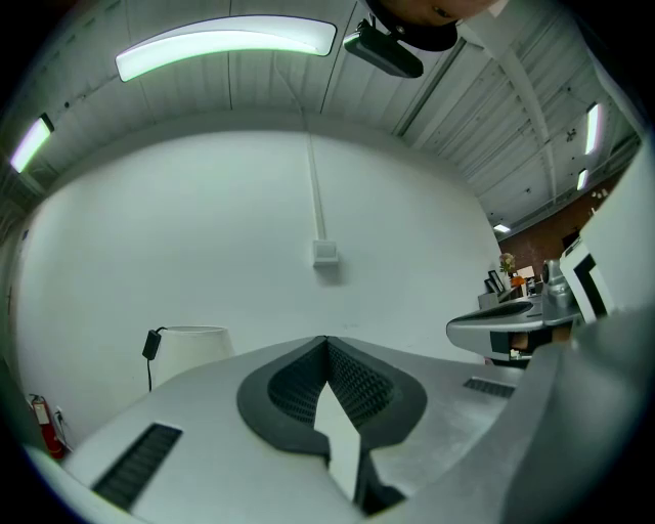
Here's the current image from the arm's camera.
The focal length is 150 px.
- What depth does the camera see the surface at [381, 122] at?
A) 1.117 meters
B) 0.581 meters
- A
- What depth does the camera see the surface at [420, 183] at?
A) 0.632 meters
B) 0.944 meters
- B
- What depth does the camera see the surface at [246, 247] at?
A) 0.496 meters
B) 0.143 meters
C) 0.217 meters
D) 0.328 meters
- A
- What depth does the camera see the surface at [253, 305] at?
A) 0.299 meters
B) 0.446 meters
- B
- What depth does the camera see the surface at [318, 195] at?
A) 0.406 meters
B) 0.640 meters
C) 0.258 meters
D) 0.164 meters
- B
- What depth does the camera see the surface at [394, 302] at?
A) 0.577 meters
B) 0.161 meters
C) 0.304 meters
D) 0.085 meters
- A
